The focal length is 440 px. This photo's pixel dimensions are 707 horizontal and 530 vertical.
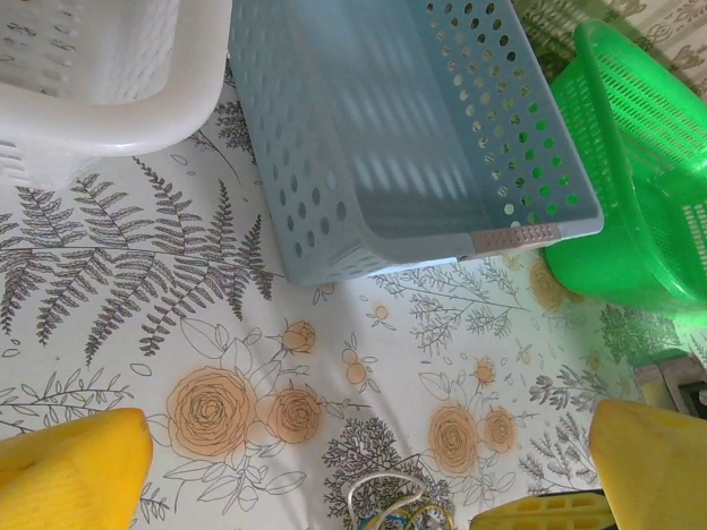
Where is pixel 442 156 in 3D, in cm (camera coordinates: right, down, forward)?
(7.1, -8.6, 35.0)

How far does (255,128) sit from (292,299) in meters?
0.10

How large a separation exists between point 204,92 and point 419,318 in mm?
197

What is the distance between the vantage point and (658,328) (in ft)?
1.50

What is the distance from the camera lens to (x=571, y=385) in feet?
1.13

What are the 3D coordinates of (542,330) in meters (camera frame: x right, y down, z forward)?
(0.151, 0.052, 0.350)

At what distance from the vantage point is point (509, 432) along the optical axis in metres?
0.29

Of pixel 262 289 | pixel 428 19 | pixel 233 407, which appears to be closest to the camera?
pixel 233 407

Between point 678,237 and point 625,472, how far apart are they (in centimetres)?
60.7

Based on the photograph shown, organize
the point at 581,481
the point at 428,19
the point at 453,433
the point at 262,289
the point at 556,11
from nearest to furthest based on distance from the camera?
1. the point at 262,289
2. the point at 453,433
3. the point at 581,481
4. the point at 428,19
5. the point at 556,11

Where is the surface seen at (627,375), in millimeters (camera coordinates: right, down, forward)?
(250, 101, 395)

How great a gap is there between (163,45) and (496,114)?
10.48 inches

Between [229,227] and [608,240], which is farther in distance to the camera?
[608,240]

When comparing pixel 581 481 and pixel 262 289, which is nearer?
pixel 262 289

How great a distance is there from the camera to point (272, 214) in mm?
244

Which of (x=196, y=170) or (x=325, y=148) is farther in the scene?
(x=196, y=170)

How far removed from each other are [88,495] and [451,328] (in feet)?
0.81

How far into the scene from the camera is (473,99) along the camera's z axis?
1.173 ft

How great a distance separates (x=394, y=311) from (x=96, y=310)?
161 mm

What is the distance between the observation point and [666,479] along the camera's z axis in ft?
0.23

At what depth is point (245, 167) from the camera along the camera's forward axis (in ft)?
0.83

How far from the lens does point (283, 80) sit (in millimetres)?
209

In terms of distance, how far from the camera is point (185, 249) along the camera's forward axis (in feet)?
0.72
